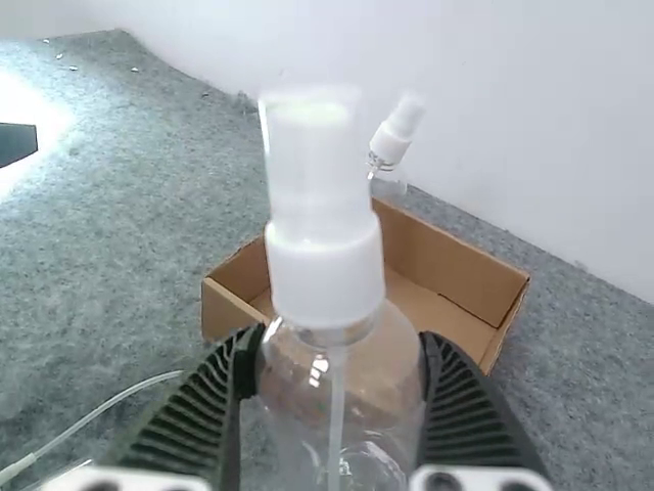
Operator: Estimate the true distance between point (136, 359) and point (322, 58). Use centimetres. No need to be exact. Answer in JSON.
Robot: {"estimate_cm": 37}
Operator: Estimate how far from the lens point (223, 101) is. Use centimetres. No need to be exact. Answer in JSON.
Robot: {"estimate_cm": 58}
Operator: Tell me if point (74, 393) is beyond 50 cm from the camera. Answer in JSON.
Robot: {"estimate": false}
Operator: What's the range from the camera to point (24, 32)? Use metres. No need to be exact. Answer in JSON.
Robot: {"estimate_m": 0.82}
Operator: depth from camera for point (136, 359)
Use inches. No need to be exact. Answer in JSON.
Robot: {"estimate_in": 11}
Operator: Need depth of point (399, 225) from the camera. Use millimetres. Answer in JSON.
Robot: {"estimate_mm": 362}
